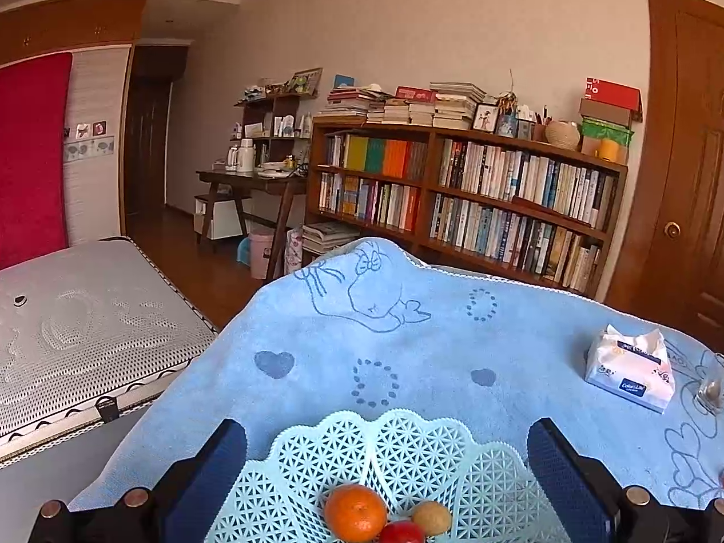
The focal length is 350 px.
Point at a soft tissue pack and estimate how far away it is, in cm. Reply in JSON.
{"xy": [631, 369], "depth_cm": 35.9}
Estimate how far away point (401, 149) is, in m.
1.59
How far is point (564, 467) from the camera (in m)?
0.08
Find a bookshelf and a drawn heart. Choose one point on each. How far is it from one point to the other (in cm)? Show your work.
Bookshelf: pixel (417, 240), depth ~ 161.9 cm
Drawn heart: pixel (274, 364), depth ~ 28.3 cm
Difference in the image plane ~ 49.7 cm
Depth difference = 161.9 - 28.3 = 133.6 cm
Total distance = sqrt(difference in the image plane**2 + depth difference**2) = sqrt(49.7**2 + 133.6**2) = 142.5 cm
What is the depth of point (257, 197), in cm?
282.7
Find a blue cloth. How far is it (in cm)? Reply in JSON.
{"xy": [370, 330], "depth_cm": 40.2}
